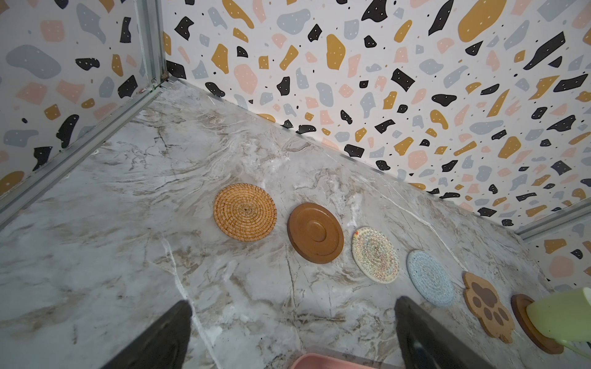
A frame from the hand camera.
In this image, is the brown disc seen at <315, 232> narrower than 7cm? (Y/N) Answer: N.
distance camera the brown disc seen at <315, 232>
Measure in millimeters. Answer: 376mm.
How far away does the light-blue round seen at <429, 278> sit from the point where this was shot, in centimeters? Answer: Approximately 41.9cm.
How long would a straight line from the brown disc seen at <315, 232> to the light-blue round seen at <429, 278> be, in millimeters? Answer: That's roughly 259mm.
